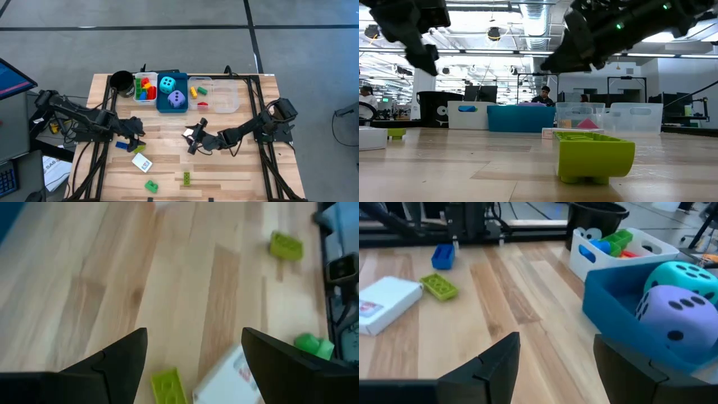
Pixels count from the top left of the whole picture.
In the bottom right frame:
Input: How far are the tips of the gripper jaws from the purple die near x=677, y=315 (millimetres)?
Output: 193 mm
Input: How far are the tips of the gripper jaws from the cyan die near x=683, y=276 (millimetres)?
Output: 300 mm
